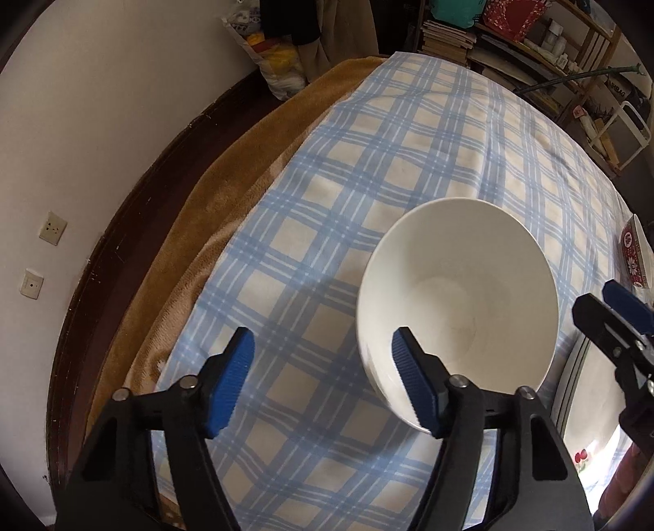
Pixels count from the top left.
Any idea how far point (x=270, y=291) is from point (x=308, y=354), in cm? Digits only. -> 5
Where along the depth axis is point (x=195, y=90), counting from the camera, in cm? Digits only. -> 66
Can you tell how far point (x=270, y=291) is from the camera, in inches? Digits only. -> 7
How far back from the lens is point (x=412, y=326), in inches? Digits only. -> 6
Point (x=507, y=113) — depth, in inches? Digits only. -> 9
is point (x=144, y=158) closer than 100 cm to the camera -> yes
